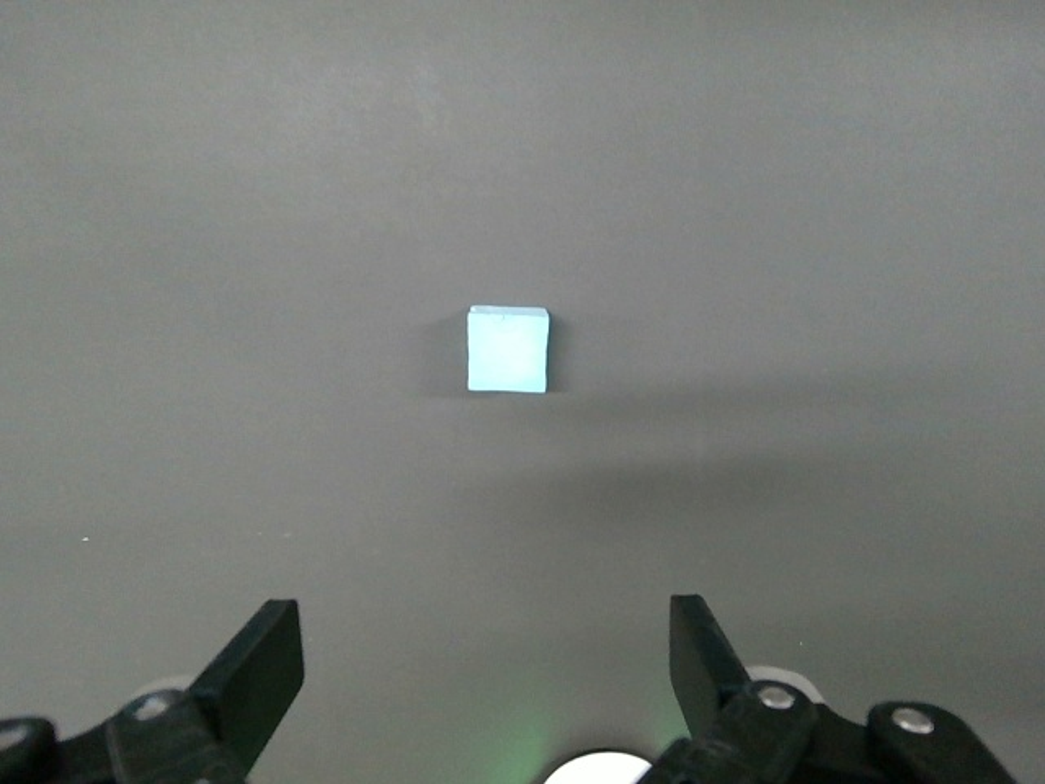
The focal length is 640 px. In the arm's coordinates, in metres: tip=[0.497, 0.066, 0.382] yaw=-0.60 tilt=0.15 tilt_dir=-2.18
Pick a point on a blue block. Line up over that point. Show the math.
Blue block: pixel (506, 351)
Spot straight below the gripper: (514, 378)
Offset right in the image: about -0.005 m
Offset up in the image: about 0.021 m
Image right, in the arm's axes = (cos(yaw), sin(yaw)) = (cos(-0.60), sin(-0.60)) = (0.825, -0.565)
Image up, in the arm's axes = (-sin(yaw), cos(yaw)) = (0.565, 0.825)
Move = offset right * image right + offset up * image up = -0.005 * (0.825, -0.565) + 0.021 * (0.565, 0.825) = (0.008, 0.020) m
New position = tip + move = (0.497, 0.066) + (0.008, 0.020) = (0.505, 0.086) m
Distance to move = sqrt(0.008^2 + 0.020^2) = 0.022 m
Lined up to begin with (within 0.02 m)? 0.022 >= 0.02, so no
